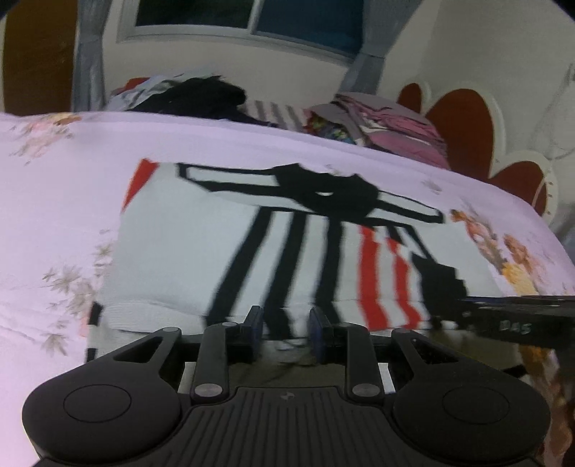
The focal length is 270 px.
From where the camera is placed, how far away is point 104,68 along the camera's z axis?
46.63 inches

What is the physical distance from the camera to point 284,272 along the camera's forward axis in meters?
0.22

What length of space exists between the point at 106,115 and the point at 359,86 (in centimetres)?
172.3

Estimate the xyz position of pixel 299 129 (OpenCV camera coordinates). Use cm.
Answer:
(5.9, -64.3, 134.1)

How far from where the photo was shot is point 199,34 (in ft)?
4.10

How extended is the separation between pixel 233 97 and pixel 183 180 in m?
1.09

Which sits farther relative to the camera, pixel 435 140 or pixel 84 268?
pixel 435 140

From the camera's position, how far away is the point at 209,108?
38.04 inches

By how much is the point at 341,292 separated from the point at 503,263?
0.38m

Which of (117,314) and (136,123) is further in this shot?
(136,123)

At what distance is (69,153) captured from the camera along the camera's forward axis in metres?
0.28

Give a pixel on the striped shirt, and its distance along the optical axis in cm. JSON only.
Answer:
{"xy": [251, 251], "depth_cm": 23.1}

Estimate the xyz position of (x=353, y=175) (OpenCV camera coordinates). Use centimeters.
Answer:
(9.9, -11.3, 39.3)

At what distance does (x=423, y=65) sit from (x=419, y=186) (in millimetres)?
1710

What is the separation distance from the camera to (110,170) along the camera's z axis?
281 mm

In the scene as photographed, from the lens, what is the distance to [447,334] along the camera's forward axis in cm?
22.6

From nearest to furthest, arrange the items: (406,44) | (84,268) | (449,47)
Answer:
(84,268) → (449,47) → (406,44)

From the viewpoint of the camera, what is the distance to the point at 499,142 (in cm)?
90.9
